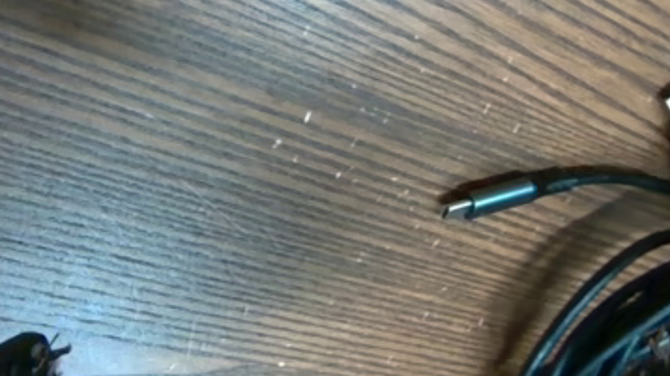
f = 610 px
The depth of the surface at x=320, y=210 is 7 in.
In terms of distance to the camera, between the surface at x=601, y=229 and the surface at x=320, y=180 the larger belongs to the surface at x=601, y=229.
Measured from the camera, the closer of the surface at x=103, y=251 and the surface at x=579, y=141 is the surface at x=103, y=251.
The distance between the lens and the surface at x=648, y=30 is 7 in.
The surface at x=120, y=232 sits 6 in from the camera.
A straight line from the surface at x=320, y=180 to the surface at x=601, y=229 would be 4 in long.
